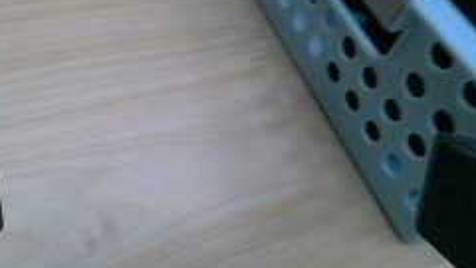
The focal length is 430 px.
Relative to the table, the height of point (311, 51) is 2 cm.
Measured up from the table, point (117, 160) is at 0 cm.
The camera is 16 cm above the table.
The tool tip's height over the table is 6 cm.
